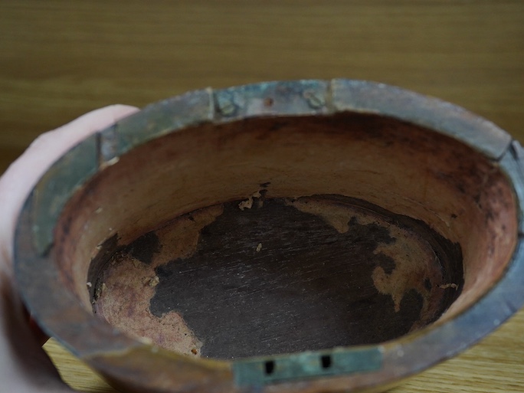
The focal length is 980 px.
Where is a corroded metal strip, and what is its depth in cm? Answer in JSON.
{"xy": [420, 113], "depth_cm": 36.0}
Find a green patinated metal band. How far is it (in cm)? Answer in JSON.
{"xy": [306, 365], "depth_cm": 32.0}
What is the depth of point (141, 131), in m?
0.358
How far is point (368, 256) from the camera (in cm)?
43.3
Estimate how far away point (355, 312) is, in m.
0.424
